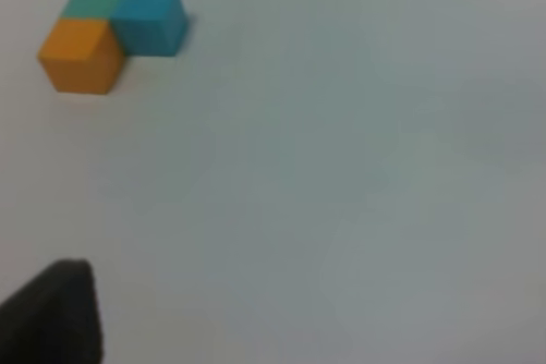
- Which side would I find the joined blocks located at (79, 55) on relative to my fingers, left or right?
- Left
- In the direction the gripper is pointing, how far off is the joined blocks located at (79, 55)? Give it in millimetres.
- About 347 mm
